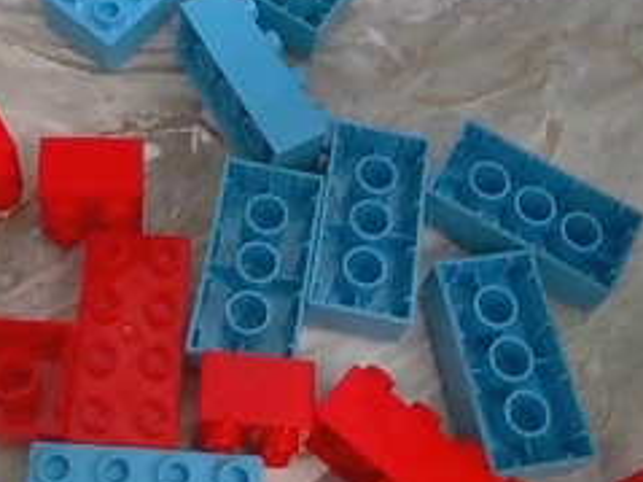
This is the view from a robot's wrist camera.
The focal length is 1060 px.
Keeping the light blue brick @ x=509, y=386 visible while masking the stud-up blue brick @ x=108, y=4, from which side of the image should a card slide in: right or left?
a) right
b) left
b)
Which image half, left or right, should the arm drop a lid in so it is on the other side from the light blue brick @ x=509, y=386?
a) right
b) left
b)
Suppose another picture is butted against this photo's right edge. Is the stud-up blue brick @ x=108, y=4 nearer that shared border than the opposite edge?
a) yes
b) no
b)
